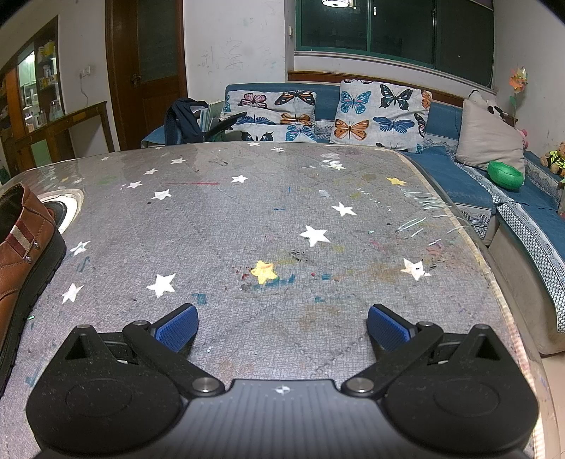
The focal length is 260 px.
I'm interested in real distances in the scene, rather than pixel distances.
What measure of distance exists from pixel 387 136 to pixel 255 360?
1.566 metres

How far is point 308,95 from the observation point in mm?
1439

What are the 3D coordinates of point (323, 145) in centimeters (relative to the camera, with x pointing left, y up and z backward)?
(-7.1, 17.0, -42.3)

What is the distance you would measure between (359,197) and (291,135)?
130.8cm

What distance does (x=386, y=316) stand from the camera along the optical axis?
0.352 ft

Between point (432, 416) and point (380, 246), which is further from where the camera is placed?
point (380, 246)

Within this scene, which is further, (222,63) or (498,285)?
(222,63)

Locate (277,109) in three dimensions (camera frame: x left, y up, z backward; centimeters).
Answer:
(3.3, 84.2, -147.6)

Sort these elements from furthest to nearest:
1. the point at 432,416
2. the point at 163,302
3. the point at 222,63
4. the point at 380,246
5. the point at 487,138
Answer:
the point at 222,63 → the point at 487,138 → the point at 380,246 → the point at 163,302 → the point at 432,416

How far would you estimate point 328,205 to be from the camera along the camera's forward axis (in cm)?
25.7

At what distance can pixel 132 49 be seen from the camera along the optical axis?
1.615m

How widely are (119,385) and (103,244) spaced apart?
21.3 centimetres

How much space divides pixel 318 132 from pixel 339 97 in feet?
0.922

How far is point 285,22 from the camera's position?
1.325 meters

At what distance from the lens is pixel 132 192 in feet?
0.973

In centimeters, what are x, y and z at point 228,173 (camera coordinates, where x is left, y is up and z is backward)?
(7.1, 9.3, -32.7)

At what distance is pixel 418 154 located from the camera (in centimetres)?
136.8

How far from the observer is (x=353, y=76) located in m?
1.713

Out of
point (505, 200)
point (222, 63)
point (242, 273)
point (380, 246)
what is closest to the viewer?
point (242, 273)

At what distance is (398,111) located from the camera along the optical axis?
133.1cm

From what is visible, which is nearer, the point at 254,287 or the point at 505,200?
the point at 254,287

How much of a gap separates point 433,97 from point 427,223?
1.778m

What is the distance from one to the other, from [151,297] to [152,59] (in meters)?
2.606
